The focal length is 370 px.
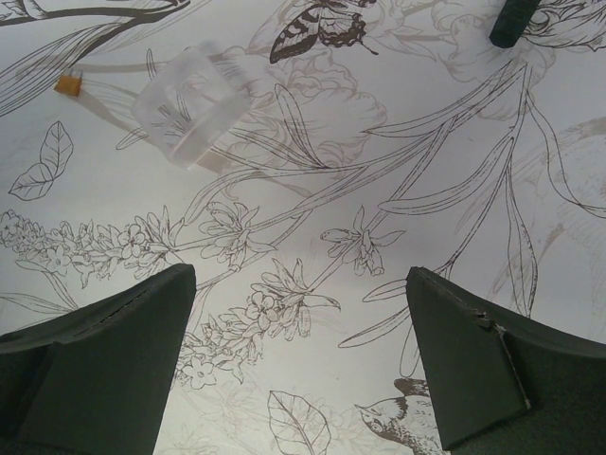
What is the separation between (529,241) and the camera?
7.54 inches

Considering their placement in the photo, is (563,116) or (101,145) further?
(101,145)

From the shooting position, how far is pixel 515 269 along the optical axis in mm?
192

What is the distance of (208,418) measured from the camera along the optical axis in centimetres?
22.5

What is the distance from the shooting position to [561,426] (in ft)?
0.207

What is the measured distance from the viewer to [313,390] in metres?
0.211

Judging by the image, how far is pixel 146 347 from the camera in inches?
4.12

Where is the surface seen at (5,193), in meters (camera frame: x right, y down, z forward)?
(-0.226, -0.027, 0.276)

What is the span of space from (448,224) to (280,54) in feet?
0.476

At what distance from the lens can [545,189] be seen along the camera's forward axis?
0.629ft

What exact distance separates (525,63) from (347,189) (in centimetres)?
11.7

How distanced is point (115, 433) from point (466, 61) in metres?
0.229

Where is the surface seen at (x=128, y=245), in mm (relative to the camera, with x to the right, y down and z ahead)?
(-119, 10, 247)

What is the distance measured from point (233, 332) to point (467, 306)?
0.159 meters

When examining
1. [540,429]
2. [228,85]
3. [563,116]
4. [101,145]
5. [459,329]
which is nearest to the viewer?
[540,429]

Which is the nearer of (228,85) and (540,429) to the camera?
(540,429)

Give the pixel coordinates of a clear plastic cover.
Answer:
[185, 102]

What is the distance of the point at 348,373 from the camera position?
0.682ft
